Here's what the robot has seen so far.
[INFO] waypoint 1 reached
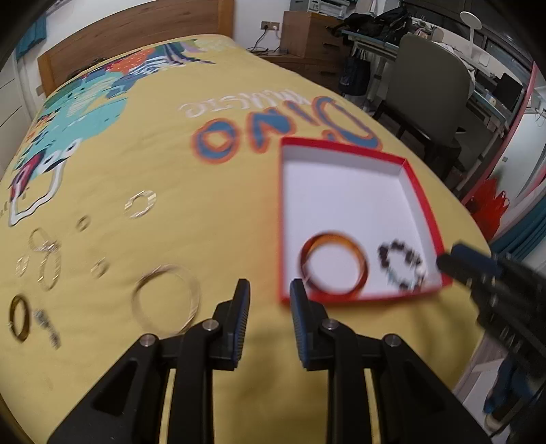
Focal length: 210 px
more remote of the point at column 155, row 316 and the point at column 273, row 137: The point at column 273, row 137
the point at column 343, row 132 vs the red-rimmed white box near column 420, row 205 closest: The red-rimmed white box near column 420, row 205
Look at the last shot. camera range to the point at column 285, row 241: 0.217 m
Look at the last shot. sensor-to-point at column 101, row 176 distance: 0.243 m
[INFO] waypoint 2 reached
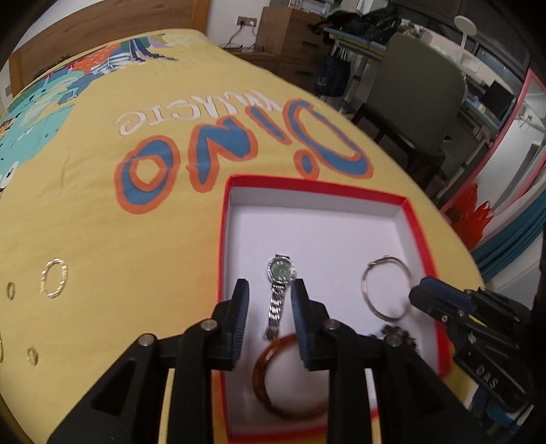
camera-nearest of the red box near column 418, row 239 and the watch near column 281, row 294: The watch
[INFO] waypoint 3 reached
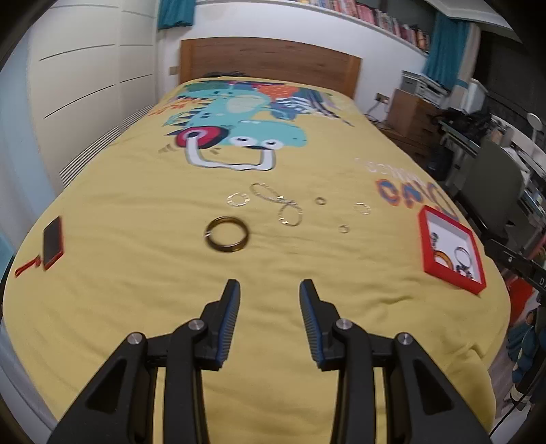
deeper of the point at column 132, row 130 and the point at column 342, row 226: The point at column 132, row 130
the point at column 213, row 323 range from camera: 0.082 m
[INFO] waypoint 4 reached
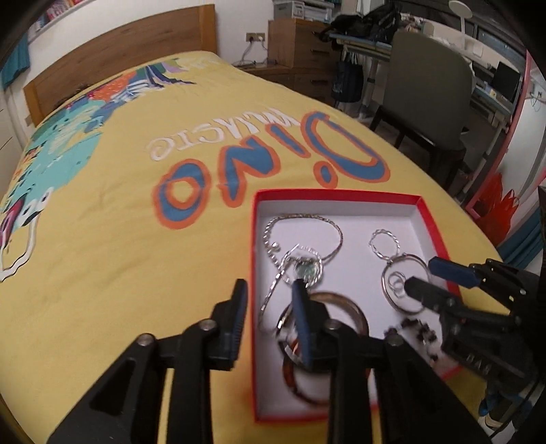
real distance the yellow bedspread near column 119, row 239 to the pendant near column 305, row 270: 0.212 m
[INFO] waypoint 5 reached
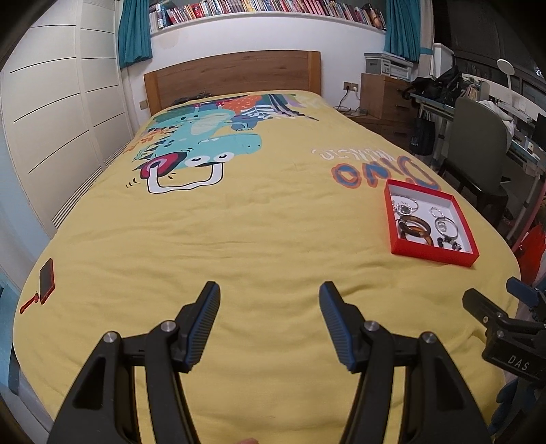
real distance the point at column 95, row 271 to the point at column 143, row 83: 1.889 m
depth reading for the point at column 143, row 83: 1.293 m
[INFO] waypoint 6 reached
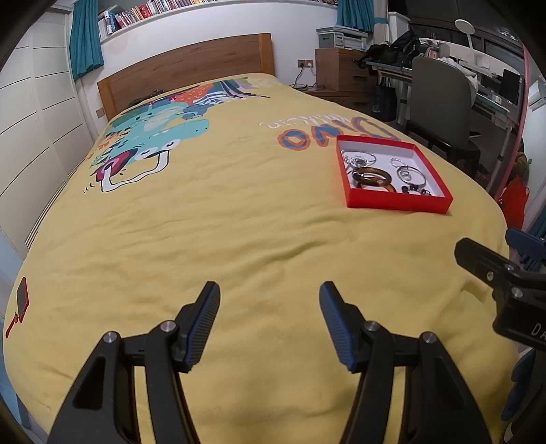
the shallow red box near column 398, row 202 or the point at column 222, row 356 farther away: The shallow red box near column 398, row 202
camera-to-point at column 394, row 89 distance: 1.290 m
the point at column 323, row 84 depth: 1.582 m
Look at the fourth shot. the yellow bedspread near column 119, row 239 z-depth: 0.201 m
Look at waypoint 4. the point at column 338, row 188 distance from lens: 0.248 m
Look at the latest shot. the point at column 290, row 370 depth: 0.161 m
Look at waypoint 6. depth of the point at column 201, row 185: 0.377 m
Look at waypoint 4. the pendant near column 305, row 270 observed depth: 0.191 m
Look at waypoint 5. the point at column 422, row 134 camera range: 1.294 m
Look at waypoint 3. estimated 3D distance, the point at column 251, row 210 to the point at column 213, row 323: 0.322 m
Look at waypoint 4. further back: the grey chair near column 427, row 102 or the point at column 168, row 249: The grey chair near column 427, row 102
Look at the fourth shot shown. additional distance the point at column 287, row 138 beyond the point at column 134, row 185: 0.061 m
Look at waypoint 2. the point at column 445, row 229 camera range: 0.265 m
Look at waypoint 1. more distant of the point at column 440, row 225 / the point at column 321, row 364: The point at column 440, row 225
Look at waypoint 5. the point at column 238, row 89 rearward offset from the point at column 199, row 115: 0.288 m
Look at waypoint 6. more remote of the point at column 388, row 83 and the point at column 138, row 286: The point at column 388, row 83
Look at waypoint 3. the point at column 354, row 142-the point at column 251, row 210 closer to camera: The point at column 251, row 210
